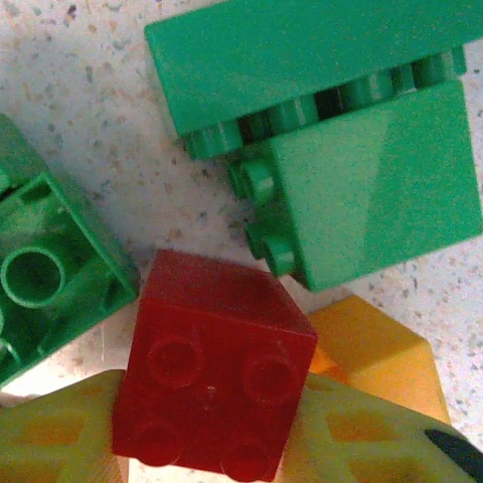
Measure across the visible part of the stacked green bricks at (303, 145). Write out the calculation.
Real size ~ 5.5 cm
Endpoints: (185, 145), (470, 145)
Apparent size = 470 - 185 = 285 px
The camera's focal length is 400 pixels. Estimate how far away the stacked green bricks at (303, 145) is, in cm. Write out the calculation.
Depth = focal length * real size / apparent size = 400 * 5.5 / 285 = 7.7 cm
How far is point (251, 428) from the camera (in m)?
0.073
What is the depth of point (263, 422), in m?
0.073
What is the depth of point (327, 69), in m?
0.070
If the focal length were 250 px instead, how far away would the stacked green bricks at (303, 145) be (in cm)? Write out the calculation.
Depth = focal length * real size / apparent size = 250 * 5.5 / 285 = 4.8 cm
